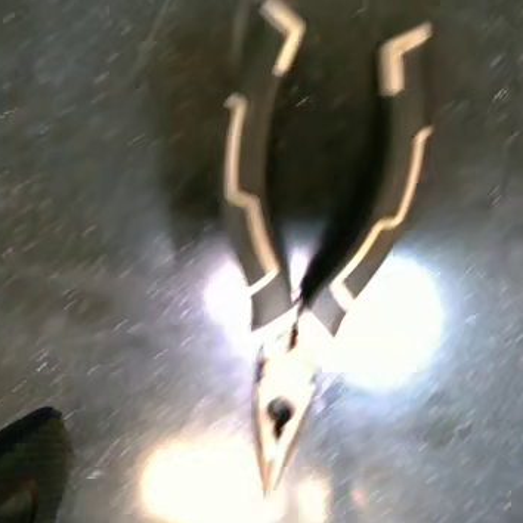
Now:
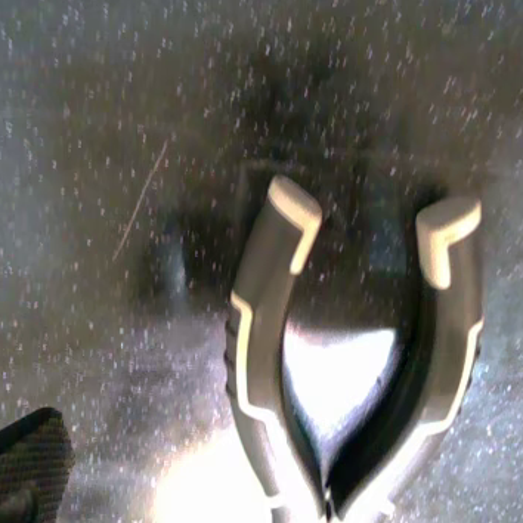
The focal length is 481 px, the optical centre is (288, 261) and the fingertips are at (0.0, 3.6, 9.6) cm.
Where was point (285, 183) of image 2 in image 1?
[274, 0]
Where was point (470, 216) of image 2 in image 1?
[422, 28]
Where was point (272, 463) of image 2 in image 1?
[253, 250]
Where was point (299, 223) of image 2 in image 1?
[284, 27]
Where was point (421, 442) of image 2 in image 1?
[375, 237]
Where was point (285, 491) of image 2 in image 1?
[264, 275]
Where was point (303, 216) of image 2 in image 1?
[288, 23]
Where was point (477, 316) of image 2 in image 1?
[427, 121]
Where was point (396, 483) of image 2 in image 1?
[353, 273]
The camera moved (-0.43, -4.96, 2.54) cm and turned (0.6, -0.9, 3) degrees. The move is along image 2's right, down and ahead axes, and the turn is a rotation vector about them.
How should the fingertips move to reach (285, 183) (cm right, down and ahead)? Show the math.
In image 1: (274, 0)
Lens distortion: small
Corrected for the turn = (274, 0) rotated by (-0.6, 0.9, -3) degrees = (268, 8)
Shift in y = 8 − 183 = -175 px
Pixels from centre = 8 − 261 = -253 px
Depth = (focal length × move down − pixels from centre × move ahead) ÷ shift = (481 × (-4.96) − (-253) × 2.54) ÷ (-175) = (-2385.76 − (-642.62)) ÷ (-175) = -1743.14 ÷ (-175) = 10.0 cm
Right of the camera = (x − centre x) × depth ÷ focal length = (285 − 288) × 10.0 ÷ 481 = -0.1 cm
Down from the camera = (y − centre y) × depth ÷ focal length = (183 − 261) × 10.0 ÷ 481 = -1.6 cm
Offset = (right, down, depth) − fingertips = (-0.1, -1.6, 10.0) − (0.0, 3.6, 9.6) = (-0.1, -5.2, 0.4) cm
If I closed now, would that point be between the fingertips? no
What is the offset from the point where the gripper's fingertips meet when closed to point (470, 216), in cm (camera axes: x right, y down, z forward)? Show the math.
In image 1: (422, 28)
Lens distortion: small
Corrected for the turn = (422, 28) rotated by (-0.6, 0.9, -3) degrees = (417, 26)
Shift in y = 26 − 216 = -190 px
Pixels from centre = 26 − 261 = -235 px
Depth = (focal length × move down − pixels from centre × move ahead) ÷ shift = (481 × (-4.96) − (-235) × 2.54) ÷ (-190) = (-2385.76 − (-596.9)) ÷ (-190) = -1788.86 ÷ (-190) = 9.4 cm
Right of the camera = (x − centre x) × depth ÷ focal length = (470 − 288) × 9.4 ÷ 481 = 3.6 cm
Down from the camera = (y − centre y) × depth ÷ focal length = (216 − 261) × 9.4 ÷ 481 = -0.9 cm
Offset = (right, down, depth) − fingertips = (3.6, -0.9, 9.4) − (0.0, 3.6, 9.6) = (3.6, -4.5, -0.2) cm
If I closed now, would that point be between the fingertips? no
